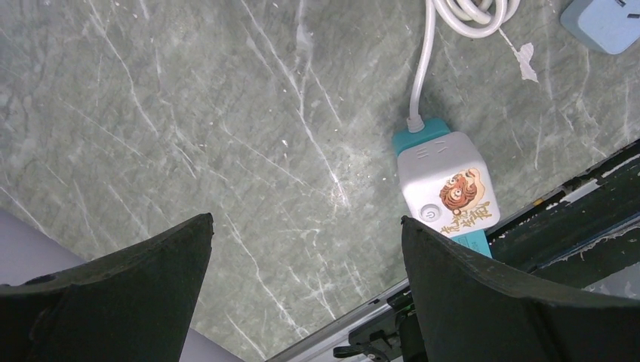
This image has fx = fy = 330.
- point-to-point distance point (599, 119)–the white-and-teal cube socket at (445, 181): 175 millimeters
- farther target (point (399, 113), the white-and-teal cube socket at (445, 181)): point (399, 113)
- direct distance point (445, 170)–point (177, 204): 281 millimeters
- dist point (54, 58) to point (146, 236): 203 millimeters
- point (146, 236) depth from viewpoint: 387 millimeters
- distance point (223, 112) to point (399, 113): 161 millimeters
- point (599, 119) distance from lens: 275 millimeters
